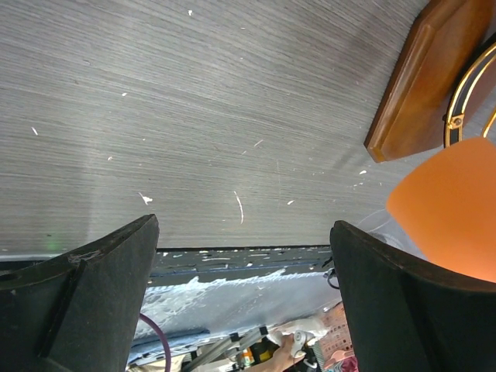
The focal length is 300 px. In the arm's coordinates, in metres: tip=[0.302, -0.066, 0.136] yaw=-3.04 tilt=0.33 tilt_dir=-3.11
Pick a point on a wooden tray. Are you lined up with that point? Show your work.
Wooden tray: pixel (448, 30)
Going straight down, the gripper lands at: (189, 82)
Offset right in the image ≈ 0.209 m
Offset up in the image ≈ 0.017 m
Image right, in the arm's axes = (cos(yaw), sin(yaw)) = (cos(-3.04), sin(-3.04)) = (-0.995, -0.101)
Image up, in the arm's axes = (-sin(yaw), cos(yaw)) = (0.101, -0.995)
Move = offset right * image right + offset up * image up = 0.209 * (-0.995, -0.101) + 0.017 * (0.101, -0.995) = (-0.206, -0.038) m
Goal = tip + move = (0.302, -0.066) + (-0.206, -0.038) = (0.096, -0.104) m
Distance to move = sqrt((-0.206)^2 + (-0.038)^2) = 0.209 m
Lined up (within 0.02 m)? 0.209 >= 0.02, so no
